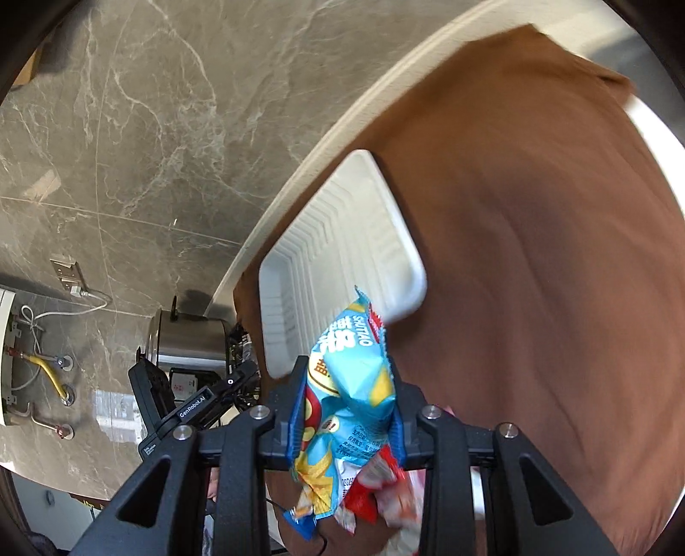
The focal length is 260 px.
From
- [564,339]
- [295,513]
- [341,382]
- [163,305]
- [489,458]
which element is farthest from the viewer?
[163,305]

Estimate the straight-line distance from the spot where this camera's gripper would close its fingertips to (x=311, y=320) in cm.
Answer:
21.6

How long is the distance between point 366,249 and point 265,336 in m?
0.209

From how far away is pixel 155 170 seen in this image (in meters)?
0.261

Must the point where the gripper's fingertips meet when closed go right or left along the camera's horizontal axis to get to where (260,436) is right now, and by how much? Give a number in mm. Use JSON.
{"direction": "left", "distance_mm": 26}

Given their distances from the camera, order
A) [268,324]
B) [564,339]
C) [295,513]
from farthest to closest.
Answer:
1. [268,324]
2. [295,513]
3. [564,339]

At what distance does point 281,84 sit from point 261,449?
31.1 centimetres

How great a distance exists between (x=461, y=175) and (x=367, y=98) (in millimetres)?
146

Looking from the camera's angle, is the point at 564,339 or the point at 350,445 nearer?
the point at 350,445

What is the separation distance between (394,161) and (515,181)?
0.139m

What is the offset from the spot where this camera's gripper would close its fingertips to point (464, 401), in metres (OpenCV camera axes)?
(0.091, 0.044, 0.042)

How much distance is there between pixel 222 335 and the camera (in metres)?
0.559

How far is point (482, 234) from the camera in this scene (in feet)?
0.588

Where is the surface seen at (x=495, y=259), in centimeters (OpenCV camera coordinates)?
(11.3, -2.6, 17.0)

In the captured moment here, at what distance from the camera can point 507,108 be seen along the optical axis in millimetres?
155

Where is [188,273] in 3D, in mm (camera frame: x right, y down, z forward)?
(-341, -46, 504)

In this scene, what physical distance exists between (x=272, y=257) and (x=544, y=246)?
0.375 meters

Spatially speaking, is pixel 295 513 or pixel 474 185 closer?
pixel 474 185

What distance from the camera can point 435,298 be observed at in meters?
0.208

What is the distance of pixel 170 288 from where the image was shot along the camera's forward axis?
0.541 meters

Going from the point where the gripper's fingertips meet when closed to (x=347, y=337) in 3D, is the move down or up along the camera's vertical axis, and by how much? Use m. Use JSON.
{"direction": "up", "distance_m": 0.020}

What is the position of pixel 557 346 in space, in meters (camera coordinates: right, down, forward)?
(0.139, 0.034, 0.125)

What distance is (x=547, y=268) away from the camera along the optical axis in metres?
0.137

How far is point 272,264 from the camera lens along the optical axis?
423 millimetres

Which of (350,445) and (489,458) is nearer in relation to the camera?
(489,458)

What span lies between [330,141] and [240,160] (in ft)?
0.395

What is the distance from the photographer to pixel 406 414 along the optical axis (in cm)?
7.7
